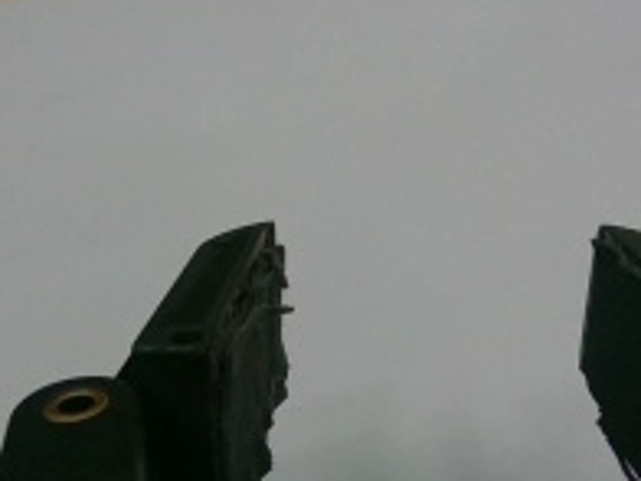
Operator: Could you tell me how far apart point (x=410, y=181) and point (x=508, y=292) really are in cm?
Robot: Best guess: 6.2 cm.
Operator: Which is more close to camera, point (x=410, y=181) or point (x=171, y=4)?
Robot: I'd say point (x=410, y=181).
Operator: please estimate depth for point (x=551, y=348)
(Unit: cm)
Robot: Its depth is about 20.1 cm.
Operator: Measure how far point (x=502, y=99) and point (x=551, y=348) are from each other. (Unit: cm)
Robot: It comes to 12.9 cm.
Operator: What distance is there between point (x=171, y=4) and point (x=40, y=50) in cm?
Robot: They're about 6.9 cm apart.
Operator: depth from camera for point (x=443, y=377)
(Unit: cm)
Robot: Depth: 19.6 cm.
